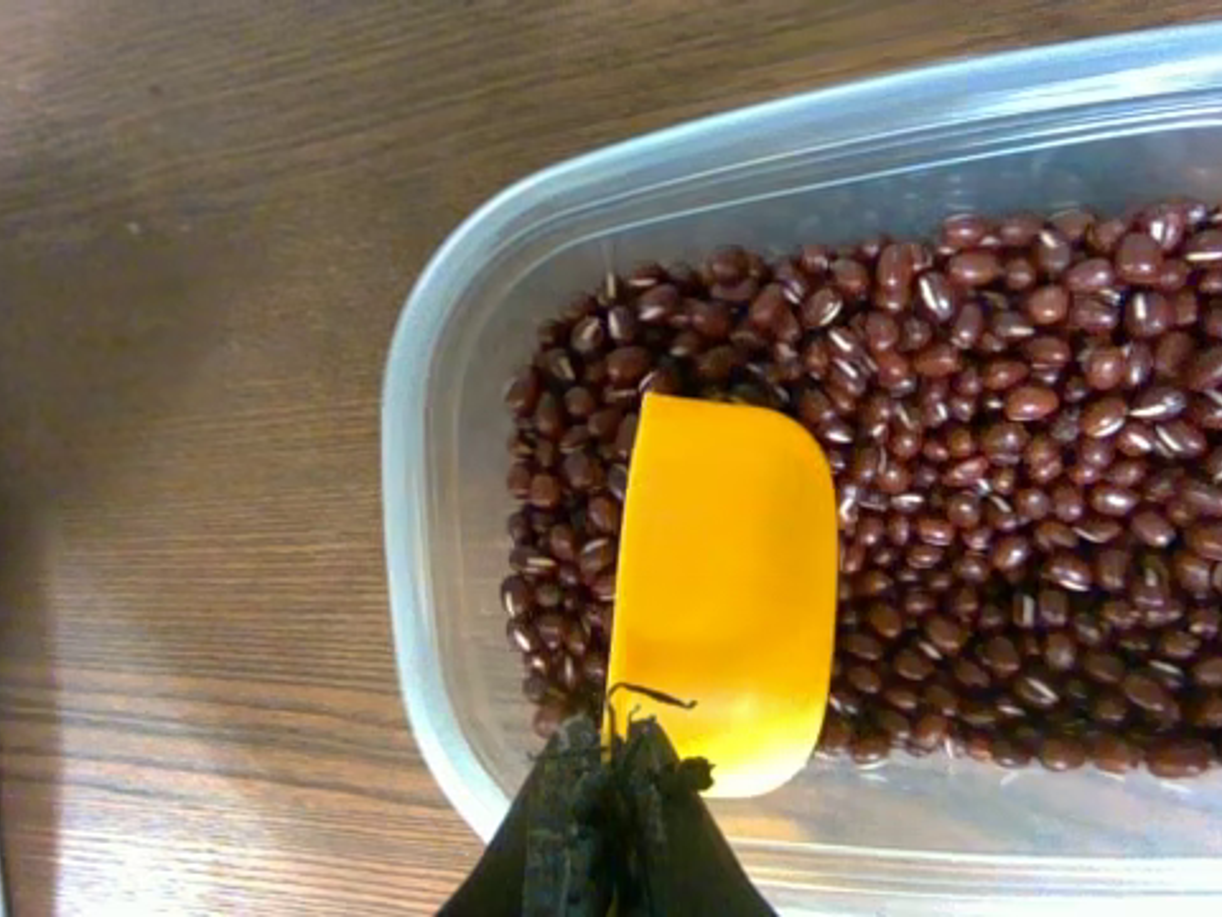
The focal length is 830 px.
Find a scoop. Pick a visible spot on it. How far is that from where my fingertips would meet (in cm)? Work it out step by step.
Where the fingertips would meet: pixel (617, 760), depth ≈ 9.5 cm
Scoop: pixel (724, 574), depth ≈ 12.4 cm
Forward = object depth − fingertip depth = 12.4 − 9.5 = 2.9 cm
Right of the fingertips ≈ 1.6 cm
Down from the fingertips ≈ -1.7 cm
Distance = √(forward² + right² + down²) = √(2.9² + 1.6² + (-1.7)²) = 3.7 cm
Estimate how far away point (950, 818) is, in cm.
17.7
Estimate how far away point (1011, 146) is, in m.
0.118
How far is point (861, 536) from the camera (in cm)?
14.5
